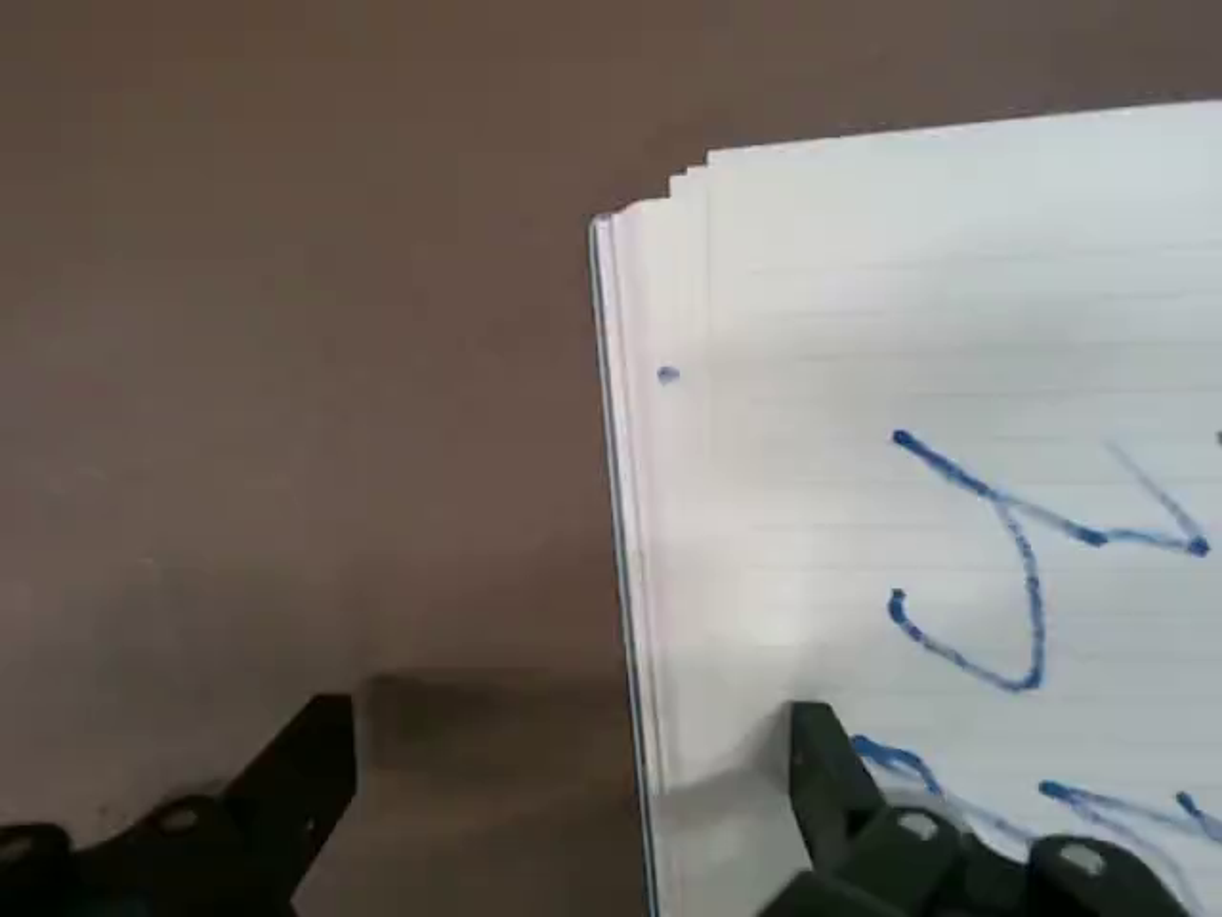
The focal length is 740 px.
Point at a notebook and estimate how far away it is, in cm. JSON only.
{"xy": [913, 362], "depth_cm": 13.7}
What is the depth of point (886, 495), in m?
0.138
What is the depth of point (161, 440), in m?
0.156
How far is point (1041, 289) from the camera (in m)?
0.134
